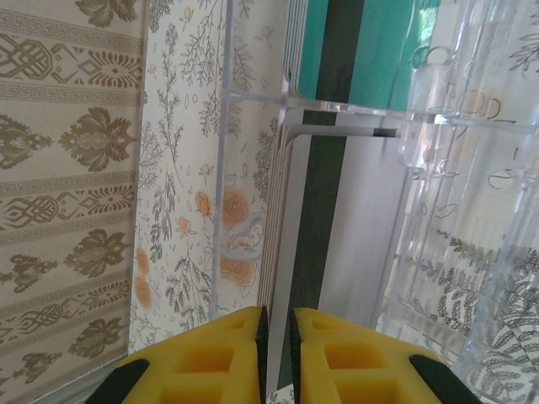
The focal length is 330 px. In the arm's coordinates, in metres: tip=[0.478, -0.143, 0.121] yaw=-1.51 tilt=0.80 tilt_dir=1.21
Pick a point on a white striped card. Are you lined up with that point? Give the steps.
White striped card: at (349, 244)
Spot straight below the gripper: (311, 303)
Error right in the picture ≈ -0.002 m
Error up in the picture ≈ 0.012 m
Picture right, in the arm's axes = (cos(yaw), sin(yaw)) = (cos(-1.51), sin(-1.51)) = (0.061, -0.998)
Picture up, in the arm's axes = (-sin(yaw), cos(yaw)) = (0.998, 0.061)
Move = error right · picture right + error up · picture up = -0.002 · (0.061, -0.998) + 0.012 · (0.998, 0.061) = (0.012, 0.003) m
Target = tip + move = (0.478, -0.143) + (0.012, 0.003) = (0.490, -0.140) m
Distance to move = √(0.012² + 0.003²) = 0.012 m
Lined up (within 0.02 m)? 0.012 < 0.02, so yes
